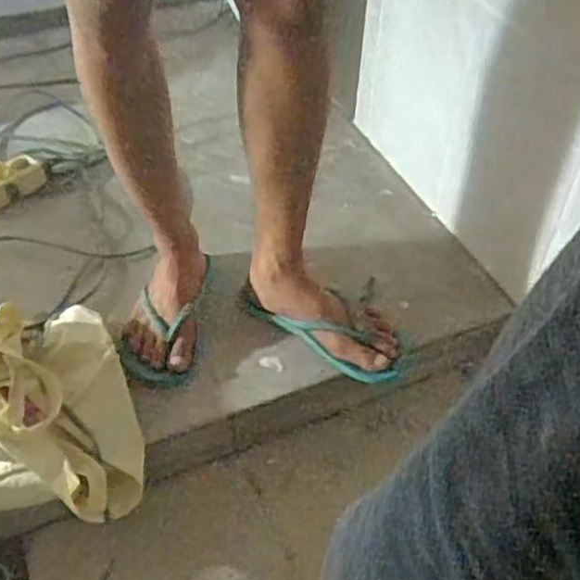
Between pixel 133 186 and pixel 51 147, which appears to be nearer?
pixel 133 186

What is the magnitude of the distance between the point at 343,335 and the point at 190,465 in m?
0.262

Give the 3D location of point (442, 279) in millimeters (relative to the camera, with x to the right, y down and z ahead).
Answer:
(227, -14, 1094)

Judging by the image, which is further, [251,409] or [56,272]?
[56,272]

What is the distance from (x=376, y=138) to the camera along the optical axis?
132.7cm

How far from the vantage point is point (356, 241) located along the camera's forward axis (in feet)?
3.869

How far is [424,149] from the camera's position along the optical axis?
1299 mm

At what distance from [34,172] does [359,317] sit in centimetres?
61.7

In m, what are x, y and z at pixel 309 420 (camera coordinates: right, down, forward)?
(0.027, 0.174, 0.952)

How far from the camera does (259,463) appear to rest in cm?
93.7

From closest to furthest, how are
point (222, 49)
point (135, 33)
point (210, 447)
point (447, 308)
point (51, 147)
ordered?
point (135, 33) → point (210, 447) → point (447, 308) → point (51, 147) → point (222, 49)

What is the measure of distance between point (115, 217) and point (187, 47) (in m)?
0.565

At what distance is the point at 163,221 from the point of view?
3.277 feet

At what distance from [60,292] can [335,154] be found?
531mm

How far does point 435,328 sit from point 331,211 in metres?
0.283

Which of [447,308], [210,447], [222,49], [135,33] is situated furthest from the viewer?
[222,49]

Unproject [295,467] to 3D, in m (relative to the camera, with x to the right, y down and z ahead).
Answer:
(0.007, 0.236, 0.944)

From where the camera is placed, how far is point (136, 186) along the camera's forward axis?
0.950 metres

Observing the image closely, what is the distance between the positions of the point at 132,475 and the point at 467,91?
78.1 centimetres

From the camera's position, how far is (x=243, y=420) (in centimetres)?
93.5

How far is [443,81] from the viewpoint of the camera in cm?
115.4

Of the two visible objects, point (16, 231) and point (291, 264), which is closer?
point (291, 264)

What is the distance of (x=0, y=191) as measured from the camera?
1.203 metres
